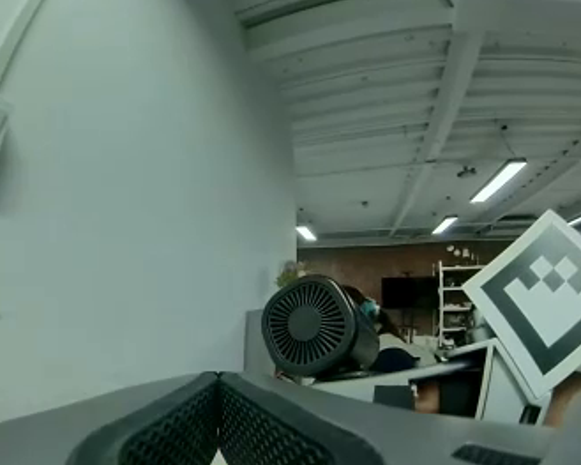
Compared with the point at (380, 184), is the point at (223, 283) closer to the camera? yes
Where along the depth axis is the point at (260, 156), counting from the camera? 1.43 m from the camera.
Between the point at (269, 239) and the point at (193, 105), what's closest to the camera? The point at (193, 105) is in front.
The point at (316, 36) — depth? The camera is 1.32 m from the point at (316, 36).
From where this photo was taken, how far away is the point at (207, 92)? 0.91 m, roughly.
